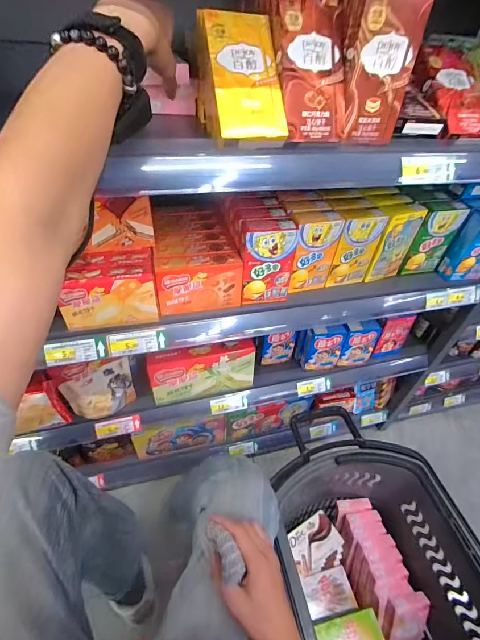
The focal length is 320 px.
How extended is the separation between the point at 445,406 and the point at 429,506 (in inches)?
26.25

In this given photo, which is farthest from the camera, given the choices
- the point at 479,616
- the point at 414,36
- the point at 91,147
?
the point at 479,616

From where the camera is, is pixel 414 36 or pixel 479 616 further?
pixel 479 616

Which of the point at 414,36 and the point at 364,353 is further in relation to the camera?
the point at 364,353

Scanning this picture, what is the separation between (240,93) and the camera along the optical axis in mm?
374

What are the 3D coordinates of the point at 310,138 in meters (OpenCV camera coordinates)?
(0.089, -0.231, 0.403)

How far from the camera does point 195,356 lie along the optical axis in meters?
0.68

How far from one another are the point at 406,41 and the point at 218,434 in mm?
899

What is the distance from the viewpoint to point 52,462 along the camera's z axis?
1.877 feet

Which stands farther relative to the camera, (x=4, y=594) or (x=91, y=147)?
(x=4, y=594)

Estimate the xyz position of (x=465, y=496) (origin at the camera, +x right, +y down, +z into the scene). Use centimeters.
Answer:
(79.0, 61.9, 110.8)

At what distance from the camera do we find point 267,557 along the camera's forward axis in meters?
0.42

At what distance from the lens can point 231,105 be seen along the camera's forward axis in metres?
0.37

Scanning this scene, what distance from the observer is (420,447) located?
3.999 ft

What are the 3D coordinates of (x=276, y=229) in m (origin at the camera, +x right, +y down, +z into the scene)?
(0.058, -0.144, 0.505)

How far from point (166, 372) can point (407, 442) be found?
3.482ft

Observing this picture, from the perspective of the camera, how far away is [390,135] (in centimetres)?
44.3

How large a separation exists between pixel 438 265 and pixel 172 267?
599 millimetres

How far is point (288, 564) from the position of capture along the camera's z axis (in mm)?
545

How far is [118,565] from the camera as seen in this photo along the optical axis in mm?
717

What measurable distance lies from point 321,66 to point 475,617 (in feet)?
3.04

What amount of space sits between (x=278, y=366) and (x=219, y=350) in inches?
8.85

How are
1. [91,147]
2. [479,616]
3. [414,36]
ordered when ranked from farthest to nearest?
[479,616] → [414,36] → [91,147]
